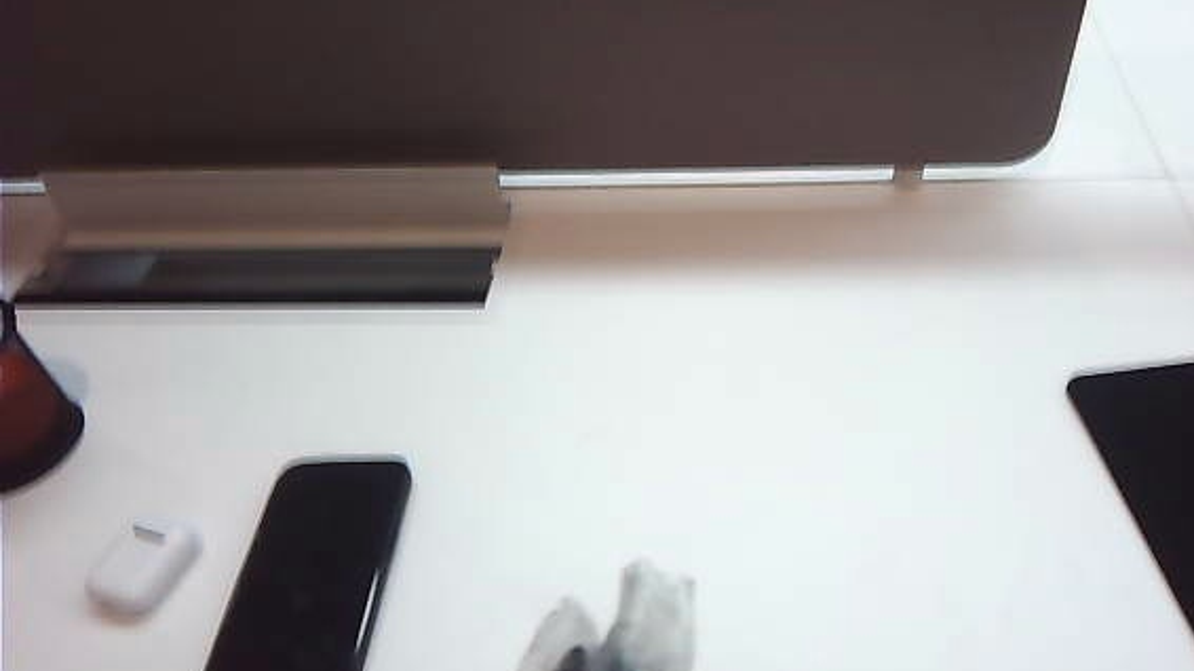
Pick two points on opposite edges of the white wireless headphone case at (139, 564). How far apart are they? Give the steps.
Physical size ≈ 4.6 cm
Opposite edges: (114, 543), (172, 592)
Size in the image = √((172 - 114)² + (592 - 543)²) = 76 px
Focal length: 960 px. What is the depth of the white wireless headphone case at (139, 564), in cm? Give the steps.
Distance from the camera = focal length · physical size / size in the image = 960 · 4.6 / 76 = 58.1 cm
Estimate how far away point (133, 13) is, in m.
0.692
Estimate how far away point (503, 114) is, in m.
0.741
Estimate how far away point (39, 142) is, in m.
0.786
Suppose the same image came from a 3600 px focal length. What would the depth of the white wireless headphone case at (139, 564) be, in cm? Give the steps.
Distance from the camera = focal length · physical size / size in the image = 3600 · 4.6 / 76 = 217.9 cm
